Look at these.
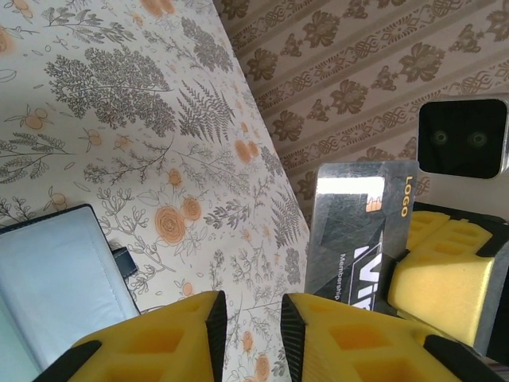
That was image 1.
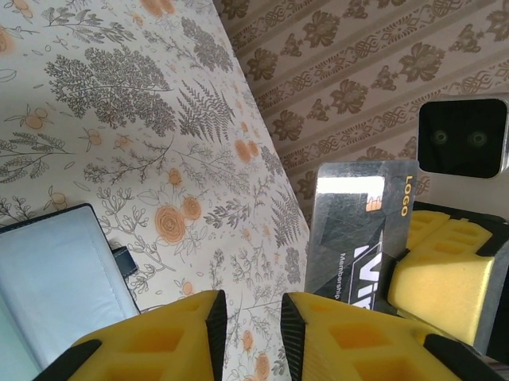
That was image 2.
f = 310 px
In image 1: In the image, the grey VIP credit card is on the right.
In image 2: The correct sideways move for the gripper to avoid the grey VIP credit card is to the left.
